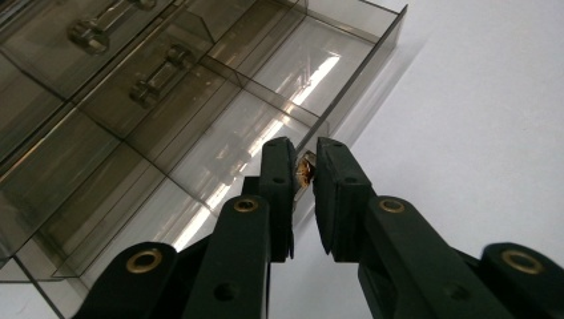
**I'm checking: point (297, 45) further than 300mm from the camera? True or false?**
false

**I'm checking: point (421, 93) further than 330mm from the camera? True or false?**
false

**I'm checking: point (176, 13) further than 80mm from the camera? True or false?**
true

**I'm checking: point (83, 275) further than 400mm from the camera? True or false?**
false

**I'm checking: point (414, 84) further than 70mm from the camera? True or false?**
true

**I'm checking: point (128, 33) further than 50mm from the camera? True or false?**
true

